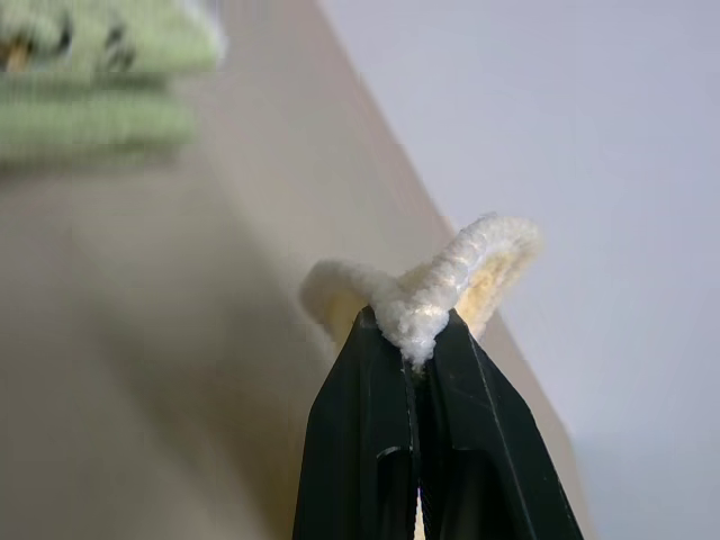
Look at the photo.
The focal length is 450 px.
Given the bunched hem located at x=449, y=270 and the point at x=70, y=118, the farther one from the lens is the point at x=70, y=118.
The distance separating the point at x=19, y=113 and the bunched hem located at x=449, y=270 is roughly one hundred twenty-five millimetres.
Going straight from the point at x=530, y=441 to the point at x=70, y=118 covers one hundred fifty-three millimetres.
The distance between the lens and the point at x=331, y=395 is sixty-seven millimetres.
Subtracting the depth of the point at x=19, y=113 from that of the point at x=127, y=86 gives thirty-six millimetres.
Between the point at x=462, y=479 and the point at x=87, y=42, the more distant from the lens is the point at x=87, y=42.
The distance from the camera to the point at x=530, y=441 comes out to sixty-three millimetres.
